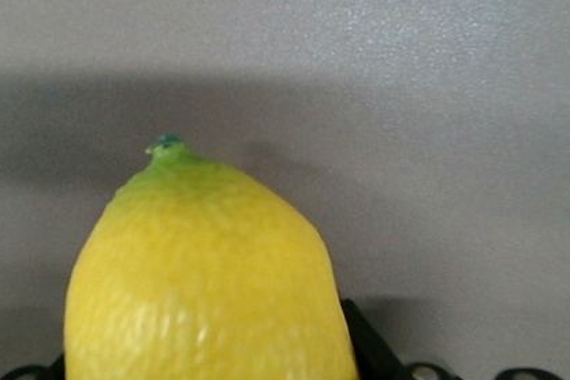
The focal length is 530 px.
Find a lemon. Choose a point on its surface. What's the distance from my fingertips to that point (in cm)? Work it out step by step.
Where the fingertips would meet: pixel (236, 315), depth ~ 16.4 cm
Lemon: pixel (208, 339), depth ~ 9.4 cm
Forward = object depth - fingertip depth = 9.4 - 16.4 = -7.0 cm
Right of the fingertips ~ 0.0 cm
Down from the fingertips ~ -2.1 cm
Straight-line distance = sqrt(forward**2 + right**2 + down**2) = sqrt((-7.0)**2 + 0.0**2 + (-2.1)**2) = 7.3 cm
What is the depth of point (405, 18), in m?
0.143
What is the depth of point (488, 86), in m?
0.145
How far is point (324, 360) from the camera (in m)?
0.101
